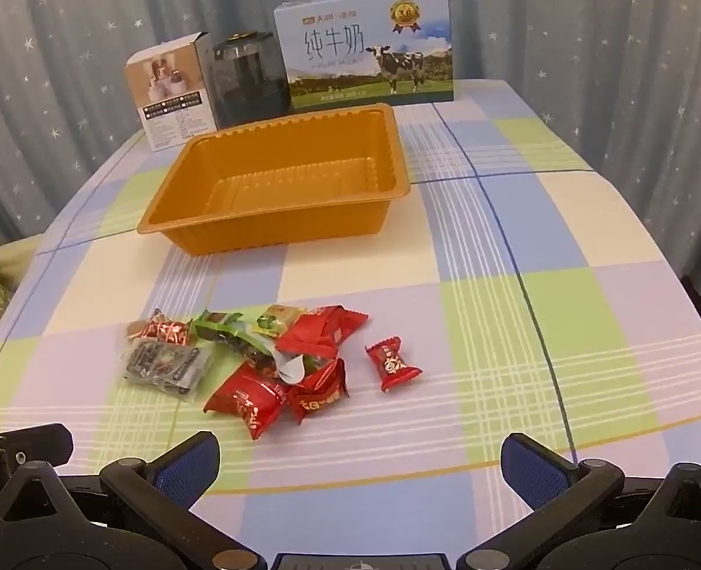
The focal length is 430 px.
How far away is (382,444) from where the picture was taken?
0.893 ft

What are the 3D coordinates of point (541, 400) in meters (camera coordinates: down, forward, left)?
(0.079, 0.276, -0.136)

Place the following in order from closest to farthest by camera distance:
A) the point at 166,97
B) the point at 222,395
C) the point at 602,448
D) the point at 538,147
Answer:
the point at 602,448, the point at 222,395, the point at 538,147, the point at 166,97

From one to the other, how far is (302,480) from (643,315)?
1.018ft

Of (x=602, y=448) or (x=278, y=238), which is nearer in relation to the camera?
(x=602, y=448)

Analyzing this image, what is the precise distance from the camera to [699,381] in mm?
254

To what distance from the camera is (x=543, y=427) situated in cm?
26.0

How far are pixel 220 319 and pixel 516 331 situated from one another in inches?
9.71

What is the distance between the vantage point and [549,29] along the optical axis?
2.420ft

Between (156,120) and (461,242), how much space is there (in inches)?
23.15

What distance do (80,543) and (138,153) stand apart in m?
0.837

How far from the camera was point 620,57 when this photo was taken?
79.7 centimetres

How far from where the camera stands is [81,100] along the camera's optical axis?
0.841 m

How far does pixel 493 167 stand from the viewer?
0.507 m

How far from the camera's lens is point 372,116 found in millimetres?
512

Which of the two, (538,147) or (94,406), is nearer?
(94,406)

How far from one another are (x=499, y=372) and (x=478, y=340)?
1.30 inches

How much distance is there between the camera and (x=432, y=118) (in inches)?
25.14

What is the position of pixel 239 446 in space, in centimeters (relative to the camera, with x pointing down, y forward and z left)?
(11.3, 28.4, 8.0)

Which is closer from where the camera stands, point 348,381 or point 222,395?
point 222,395

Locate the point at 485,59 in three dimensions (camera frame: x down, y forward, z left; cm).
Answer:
(-48.2, 78.9, -27.6)

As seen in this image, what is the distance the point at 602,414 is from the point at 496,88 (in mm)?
672

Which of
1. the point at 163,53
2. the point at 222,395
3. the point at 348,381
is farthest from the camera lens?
the point at 163,53
